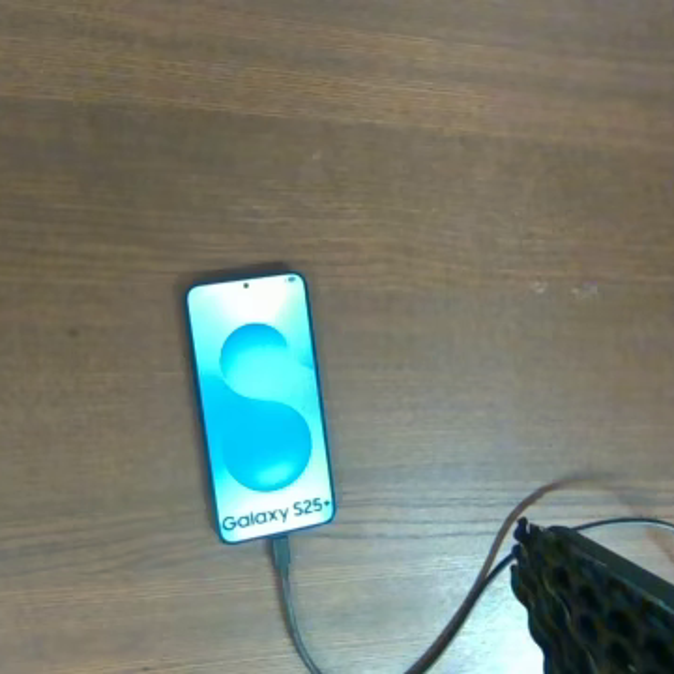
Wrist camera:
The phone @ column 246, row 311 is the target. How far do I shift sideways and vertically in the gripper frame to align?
Left: 0.4 cm; down: 7.3 cm.
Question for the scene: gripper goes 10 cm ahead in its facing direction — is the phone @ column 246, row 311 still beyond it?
Yep.
